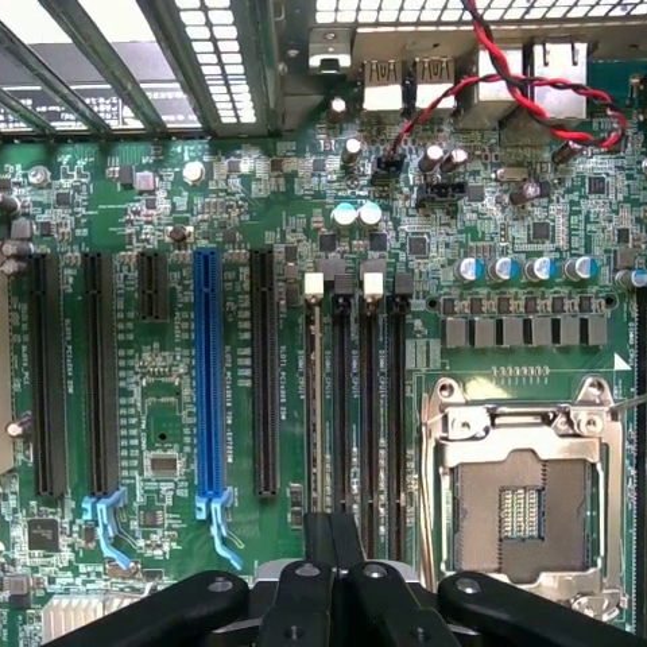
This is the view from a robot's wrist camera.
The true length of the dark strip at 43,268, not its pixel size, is 89 mm.
